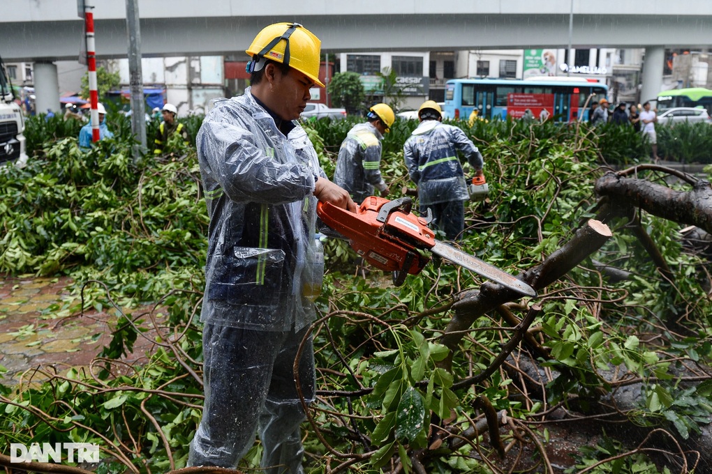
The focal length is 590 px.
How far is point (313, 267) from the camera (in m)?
2.285
